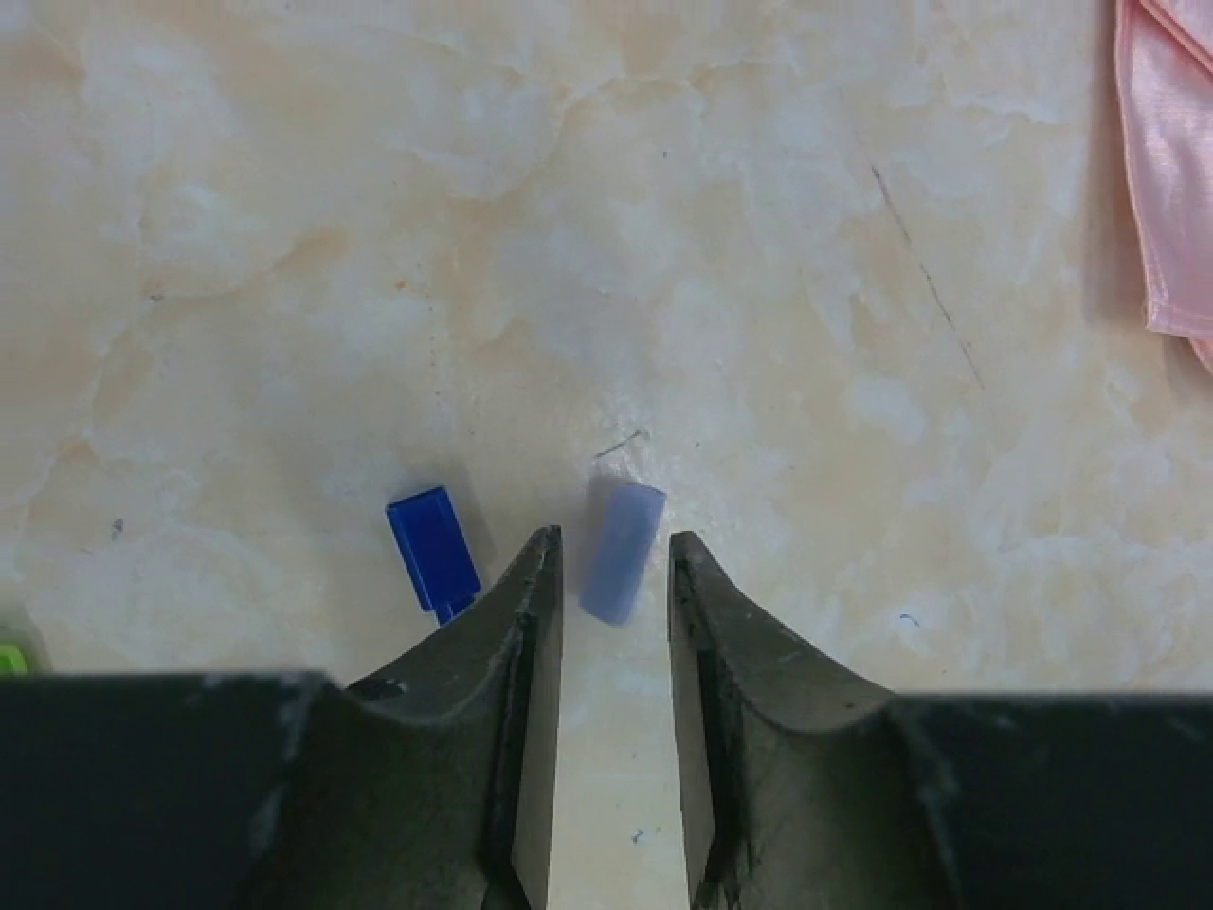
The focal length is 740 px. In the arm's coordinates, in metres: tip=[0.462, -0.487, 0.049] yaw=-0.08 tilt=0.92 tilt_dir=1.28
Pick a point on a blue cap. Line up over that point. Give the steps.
Blue cap: at (423, 520)
Where the gripper would land: (595, 540)
Offset right in the image: about -0.039 m
Offset up in the image: about 0.006 m
Image right, in the arm's axes = (cos(yaw), sin(yaw)) = (cos(-0.08), sin(-0.08)) = (0.997, -0.080)
Image up, in the arm's axes = (-sin(yaw), cos(yaw)) = (0.080, 0.997)
Move = offset right * image right + offset up * image up = -0.039 * (0.997, -0.080) + 0.006 * (0.080, 0.997) = (-0.038, 0.009) m
Goal = tip + move = (0.462, -0.487) + (-0.038, 0.009) = (0.424, -0.478) m
Distance to move = sqrt((-0.038)^2 + 0.009^2) = 0.039 m
Lined up before moving (within 0.02 m)? 0.039 >= 0.02, so no
